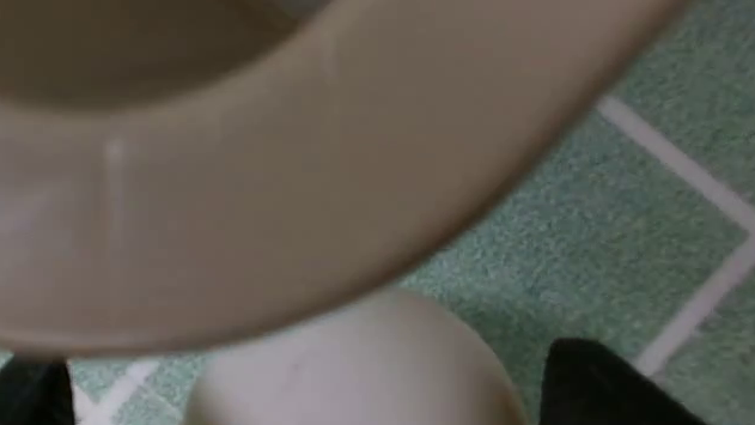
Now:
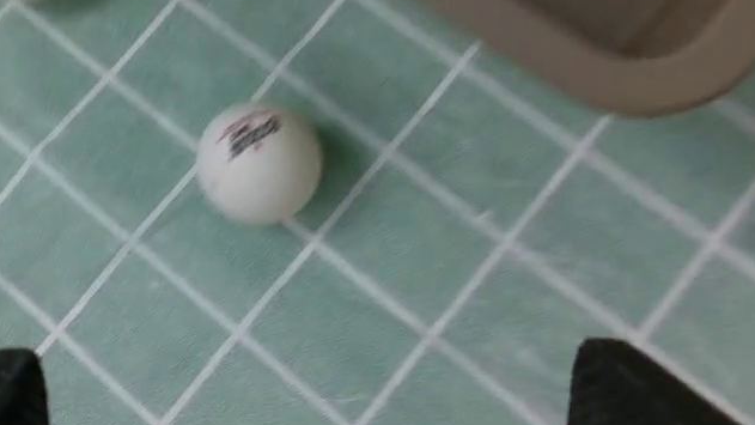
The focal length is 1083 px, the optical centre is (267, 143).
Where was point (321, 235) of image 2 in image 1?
out of view
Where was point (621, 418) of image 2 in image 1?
on the gripper
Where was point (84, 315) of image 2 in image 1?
out of view
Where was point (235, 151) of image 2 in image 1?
out of view
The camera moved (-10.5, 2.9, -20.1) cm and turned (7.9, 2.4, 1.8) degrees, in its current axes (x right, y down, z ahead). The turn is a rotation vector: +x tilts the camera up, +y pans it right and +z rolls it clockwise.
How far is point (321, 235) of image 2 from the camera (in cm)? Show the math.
Match in image 1: out of view, so can't triangulate
Depth: about 35.6 cm
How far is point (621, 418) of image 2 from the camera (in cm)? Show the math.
Match in image 1: it moves with the camera, so can't triangulate
Depth: about 9.9 cm
